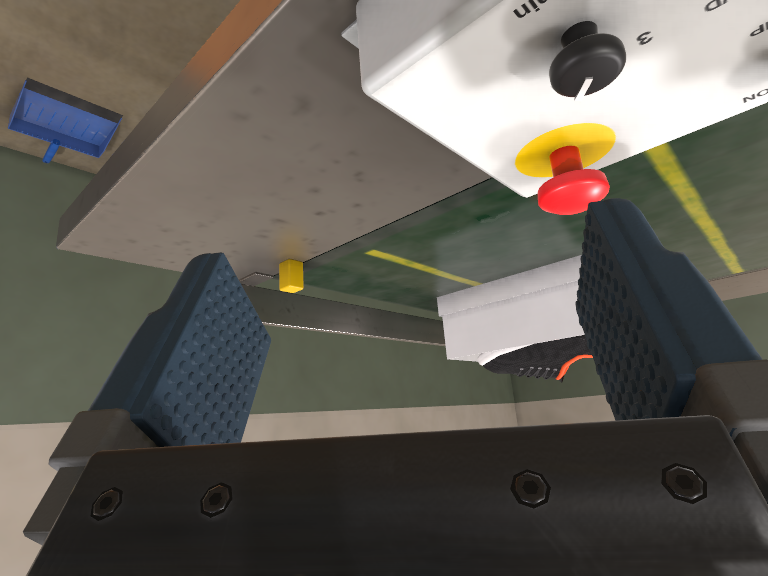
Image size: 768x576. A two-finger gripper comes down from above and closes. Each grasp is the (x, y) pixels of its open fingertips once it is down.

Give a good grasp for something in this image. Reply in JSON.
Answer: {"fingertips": [[520, 68], [648, 13]]}

